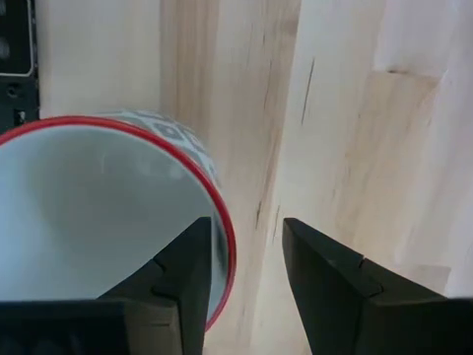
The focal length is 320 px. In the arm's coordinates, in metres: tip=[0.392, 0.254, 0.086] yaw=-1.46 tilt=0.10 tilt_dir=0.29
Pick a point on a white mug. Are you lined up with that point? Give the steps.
White mug: at (43, 195)
Spot straight below the gripper: (244, 169)
Gap right in the picture ≈ -0.081 m
Gap up in the picture ≈ 0.007 m (measured parallel to the ground, though from here the point appears below the landing spot)
Picture right, in the arm's axes = (cos(yaw), sin(yaw)) = (cos(-1.46), sin(-1.46)) = (0.111, -0.994)
Picture up, in the arm's axes = (-sin(yaw), cos(yaw)) = (0.994, 0.111)
Move = gap right × picture right + gap up × picture up = -0.081 × (0.111, -0.994) + 0.007 × (0.994, 0.111) = (-0.002, 0.081) m
Target = tip + move = (0.392, 0.254) + (-0.002, 0.081) = (0.390, 0.335) m
Distance to move = √((-0.002)² + 0.081²) = 0.081 m
Lined up (within 0.02 m)? 0.081 ≥ 0.02, so no
